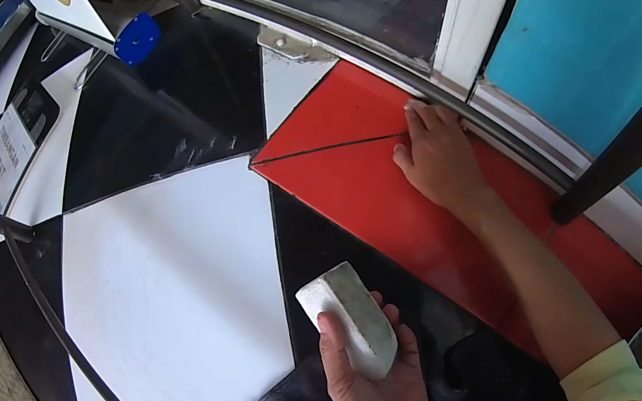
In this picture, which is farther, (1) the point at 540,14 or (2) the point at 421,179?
(2) the point at 421,179

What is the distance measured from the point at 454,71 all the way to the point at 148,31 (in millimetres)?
529

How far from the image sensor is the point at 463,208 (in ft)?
1.09

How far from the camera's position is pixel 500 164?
418mm

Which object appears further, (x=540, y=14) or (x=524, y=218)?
(x=524, y=218)

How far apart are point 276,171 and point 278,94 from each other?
0.404 ft

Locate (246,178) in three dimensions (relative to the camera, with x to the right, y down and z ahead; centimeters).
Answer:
(-9.8, -3.1, 45.5)

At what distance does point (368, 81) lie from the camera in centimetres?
47.7

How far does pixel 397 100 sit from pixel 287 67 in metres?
0.17

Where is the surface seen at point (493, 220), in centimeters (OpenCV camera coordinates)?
(16.6, 1.6, 30.8)

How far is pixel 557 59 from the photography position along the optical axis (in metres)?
0.23

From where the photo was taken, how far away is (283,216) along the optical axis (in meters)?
0.43

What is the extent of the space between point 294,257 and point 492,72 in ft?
1.00

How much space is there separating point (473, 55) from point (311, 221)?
0.27 metres

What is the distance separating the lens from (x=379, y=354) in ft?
0.78

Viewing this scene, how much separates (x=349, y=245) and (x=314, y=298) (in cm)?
16.3

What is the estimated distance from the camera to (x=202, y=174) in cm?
47.0

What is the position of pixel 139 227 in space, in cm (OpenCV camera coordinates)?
(-27.0, 3.3, 46.8)

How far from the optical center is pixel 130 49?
1.723 feet

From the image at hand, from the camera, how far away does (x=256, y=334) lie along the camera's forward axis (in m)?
0.39
